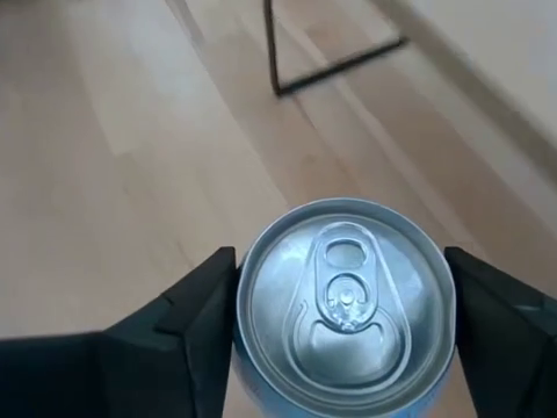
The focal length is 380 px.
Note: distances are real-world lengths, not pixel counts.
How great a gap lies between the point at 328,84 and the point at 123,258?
0.20m

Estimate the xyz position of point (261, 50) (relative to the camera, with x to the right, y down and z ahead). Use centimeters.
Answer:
(-1.4, -13.9, 33.3)

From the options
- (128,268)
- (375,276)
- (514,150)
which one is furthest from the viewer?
(514,150)

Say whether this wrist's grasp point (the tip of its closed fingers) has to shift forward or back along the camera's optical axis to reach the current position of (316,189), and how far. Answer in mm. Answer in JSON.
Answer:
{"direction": "forward", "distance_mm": 154}

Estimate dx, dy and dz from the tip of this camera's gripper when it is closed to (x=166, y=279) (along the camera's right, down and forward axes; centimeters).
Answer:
(-8.7, 2.5, 13.1)

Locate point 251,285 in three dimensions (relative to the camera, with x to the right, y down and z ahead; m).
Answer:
(-0.006, 0.018, 0.091)

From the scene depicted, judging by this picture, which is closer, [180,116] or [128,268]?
[128,268]

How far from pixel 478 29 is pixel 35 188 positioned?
387mm

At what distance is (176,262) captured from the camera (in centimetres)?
24.4

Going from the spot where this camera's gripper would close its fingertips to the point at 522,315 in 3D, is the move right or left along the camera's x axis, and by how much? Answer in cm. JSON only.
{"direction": "right", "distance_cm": 2.7}

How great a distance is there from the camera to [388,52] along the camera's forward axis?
0.32 meters

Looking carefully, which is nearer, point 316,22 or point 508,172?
point 508,172

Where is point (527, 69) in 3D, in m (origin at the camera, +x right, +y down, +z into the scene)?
(0.210, -0.118, 0.303)

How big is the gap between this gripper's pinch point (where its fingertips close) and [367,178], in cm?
16.7

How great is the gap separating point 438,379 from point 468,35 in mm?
342

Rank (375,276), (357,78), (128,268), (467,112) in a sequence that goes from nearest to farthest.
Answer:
(375,276), (128,268), (467,112), (357,78)

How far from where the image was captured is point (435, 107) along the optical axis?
290mm

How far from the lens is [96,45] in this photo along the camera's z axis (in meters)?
0.35

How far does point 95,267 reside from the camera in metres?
0.25

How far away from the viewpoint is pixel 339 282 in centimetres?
8.9

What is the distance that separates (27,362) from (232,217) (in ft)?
0.72

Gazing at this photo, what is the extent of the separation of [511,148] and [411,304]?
0.783 ft

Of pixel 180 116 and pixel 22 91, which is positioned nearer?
pixel 180 116

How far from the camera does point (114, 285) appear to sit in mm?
240

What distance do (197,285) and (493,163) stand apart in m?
0.26

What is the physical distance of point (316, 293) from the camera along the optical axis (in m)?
0.09

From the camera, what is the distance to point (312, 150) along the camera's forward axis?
27.9cm
